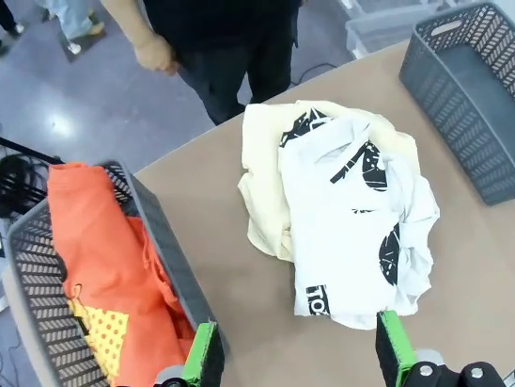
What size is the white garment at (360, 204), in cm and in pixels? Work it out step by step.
Real size ~ 27.5 cm
Opposite edges: (350, 115), (374, 327)
Apparent size = sqrt((374 - 350)**2 + (327 - 115)**2) = 213 px
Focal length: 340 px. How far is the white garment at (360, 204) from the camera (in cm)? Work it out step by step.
Depth = focal length * real size / apparent size = 340 * 27.5 / 213 = 43.9 cm
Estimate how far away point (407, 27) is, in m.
1.470
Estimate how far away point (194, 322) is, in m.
0.345
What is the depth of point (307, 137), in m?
0.420
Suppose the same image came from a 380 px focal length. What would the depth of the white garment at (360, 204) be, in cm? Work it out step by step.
Depth = focal length * real size / apparent size = 380 * 27.5 / 213 = 49.1 cm
